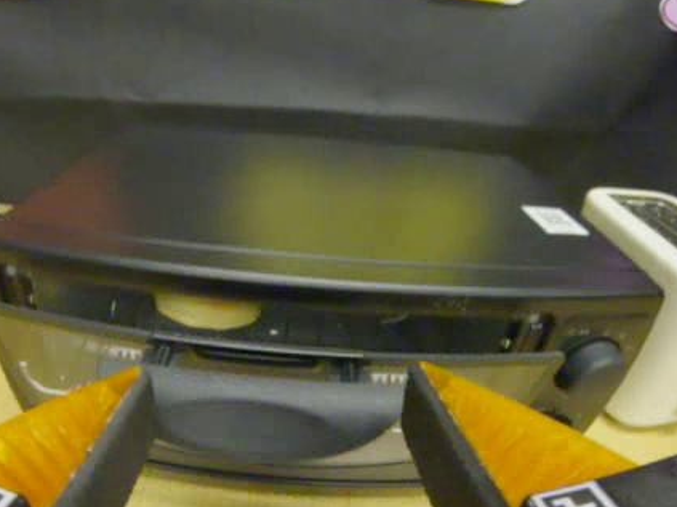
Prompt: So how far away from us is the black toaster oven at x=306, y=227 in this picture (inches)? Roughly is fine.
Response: Around 10 inches.

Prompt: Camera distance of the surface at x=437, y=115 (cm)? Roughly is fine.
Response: Around 58 centimetres.

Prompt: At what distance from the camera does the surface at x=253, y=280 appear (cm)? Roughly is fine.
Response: Around 20 centimetres.

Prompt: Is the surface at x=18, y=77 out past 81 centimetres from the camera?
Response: No.

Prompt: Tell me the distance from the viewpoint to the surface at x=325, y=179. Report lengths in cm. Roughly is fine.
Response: Around 30 centimetres.

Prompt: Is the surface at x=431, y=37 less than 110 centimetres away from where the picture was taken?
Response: Yes.

